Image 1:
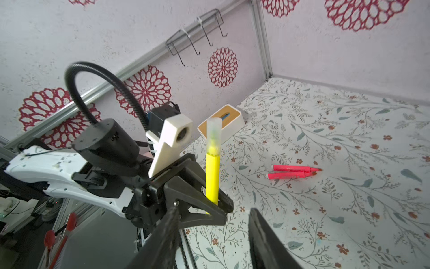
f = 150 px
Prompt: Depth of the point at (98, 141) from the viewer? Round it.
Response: 0.19 m

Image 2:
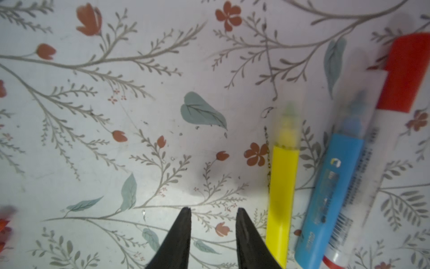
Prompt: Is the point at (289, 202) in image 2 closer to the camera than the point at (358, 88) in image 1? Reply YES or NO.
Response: YES

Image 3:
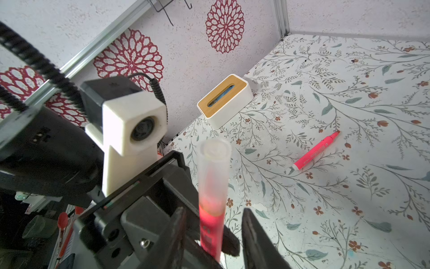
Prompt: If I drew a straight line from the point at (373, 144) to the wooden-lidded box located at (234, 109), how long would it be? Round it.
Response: 0.34 m

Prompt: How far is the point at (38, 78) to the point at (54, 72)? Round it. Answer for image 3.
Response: 0.53 m

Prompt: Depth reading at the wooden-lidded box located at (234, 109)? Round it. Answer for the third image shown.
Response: 0.51 m

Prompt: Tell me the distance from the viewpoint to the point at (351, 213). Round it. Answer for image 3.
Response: 0.25 m

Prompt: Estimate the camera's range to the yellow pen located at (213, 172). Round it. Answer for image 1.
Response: 0.16 m

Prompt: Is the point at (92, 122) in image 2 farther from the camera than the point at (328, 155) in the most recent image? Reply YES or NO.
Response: NO

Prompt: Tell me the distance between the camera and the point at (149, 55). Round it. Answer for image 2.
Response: 0.09 m

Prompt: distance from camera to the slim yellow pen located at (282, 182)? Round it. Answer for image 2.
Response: 0.10 m

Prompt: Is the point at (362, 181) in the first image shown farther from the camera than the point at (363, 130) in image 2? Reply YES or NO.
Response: YES

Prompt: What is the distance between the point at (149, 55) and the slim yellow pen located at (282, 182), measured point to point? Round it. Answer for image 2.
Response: 0.11 m

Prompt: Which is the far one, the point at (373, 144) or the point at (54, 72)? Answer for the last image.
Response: The point at (373, 144)

